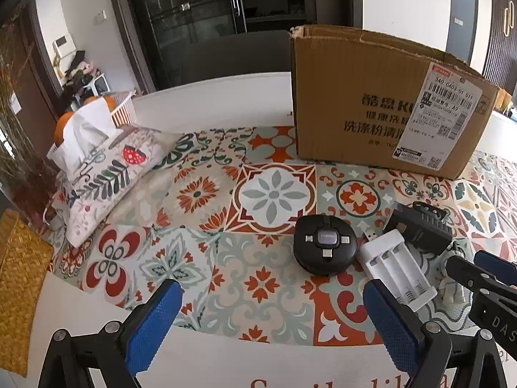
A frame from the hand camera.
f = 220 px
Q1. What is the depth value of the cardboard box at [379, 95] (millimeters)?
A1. 172 mm

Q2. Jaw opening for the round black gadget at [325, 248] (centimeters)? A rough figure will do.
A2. 5 cm

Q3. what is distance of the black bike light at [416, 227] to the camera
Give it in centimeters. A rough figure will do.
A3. 17 cm

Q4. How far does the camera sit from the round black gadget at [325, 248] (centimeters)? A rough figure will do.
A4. 17 cm

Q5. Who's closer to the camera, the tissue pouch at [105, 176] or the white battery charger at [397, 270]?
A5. the white battery charger

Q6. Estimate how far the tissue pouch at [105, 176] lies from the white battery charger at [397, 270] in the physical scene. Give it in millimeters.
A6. 353 mm

